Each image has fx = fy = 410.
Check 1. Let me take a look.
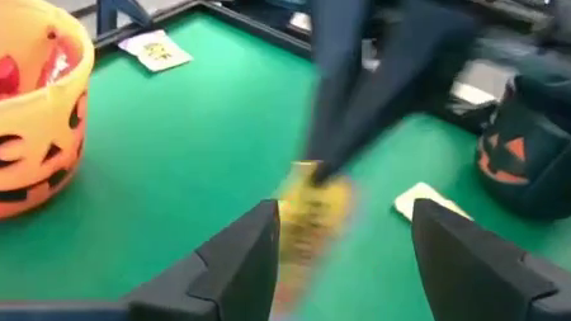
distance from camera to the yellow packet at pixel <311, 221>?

around 157 mm

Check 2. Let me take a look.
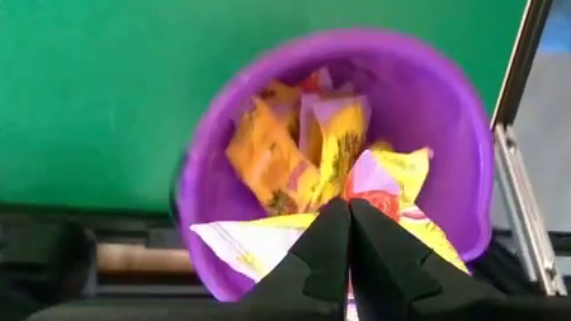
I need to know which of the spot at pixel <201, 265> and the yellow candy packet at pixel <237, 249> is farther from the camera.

the spot at pixel <201, 265>

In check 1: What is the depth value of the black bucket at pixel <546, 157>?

around 446 mm

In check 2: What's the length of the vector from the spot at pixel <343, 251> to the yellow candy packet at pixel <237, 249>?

around 76 mm

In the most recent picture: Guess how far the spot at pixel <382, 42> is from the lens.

around 184 mm

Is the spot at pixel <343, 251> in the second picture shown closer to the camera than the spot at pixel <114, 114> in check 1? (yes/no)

yes

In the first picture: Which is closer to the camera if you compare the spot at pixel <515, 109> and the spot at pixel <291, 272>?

the spot at pixel <291, 272>

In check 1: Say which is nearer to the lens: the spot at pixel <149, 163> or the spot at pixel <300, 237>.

the spot at pixel <300, 237>

